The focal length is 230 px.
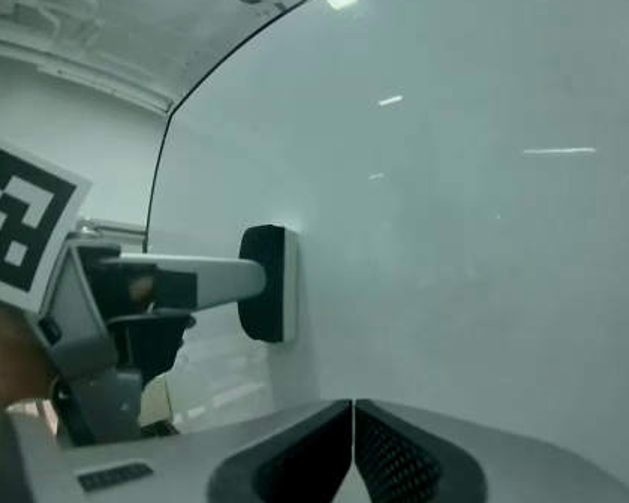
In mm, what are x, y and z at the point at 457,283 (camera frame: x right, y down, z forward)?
(99, 20, 137)

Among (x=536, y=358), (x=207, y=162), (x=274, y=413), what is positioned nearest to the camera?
(x=536, y=358)

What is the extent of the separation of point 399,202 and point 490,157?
79 mm

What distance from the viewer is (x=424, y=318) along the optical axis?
0.147 metres

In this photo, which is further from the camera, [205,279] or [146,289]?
[205,279]

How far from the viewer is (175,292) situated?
0.385 ft

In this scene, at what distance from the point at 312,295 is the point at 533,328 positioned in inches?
7.12

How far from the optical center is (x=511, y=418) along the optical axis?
0.094m

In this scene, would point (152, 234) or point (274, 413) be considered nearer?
point (274, 413)

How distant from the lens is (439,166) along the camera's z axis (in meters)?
0.157

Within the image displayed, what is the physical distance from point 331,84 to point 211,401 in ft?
1.521

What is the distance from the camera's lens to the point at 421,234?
0.519 ft

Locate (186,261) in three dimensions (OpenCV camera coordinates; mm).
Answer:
(-74, 4, 126)

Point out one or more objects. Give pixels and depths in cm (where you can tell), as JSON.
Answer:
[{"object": "eraser", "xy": [270, 283]}, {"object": "whiteboard", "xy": [539, 237], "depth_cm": 10.8}]

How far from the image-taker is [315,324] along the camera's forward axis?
202mm

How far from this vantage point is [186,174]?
43.1 centimetres

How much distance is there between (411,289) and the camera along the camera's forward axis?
156mm

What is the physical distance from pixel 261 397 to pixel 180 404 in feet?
0.954
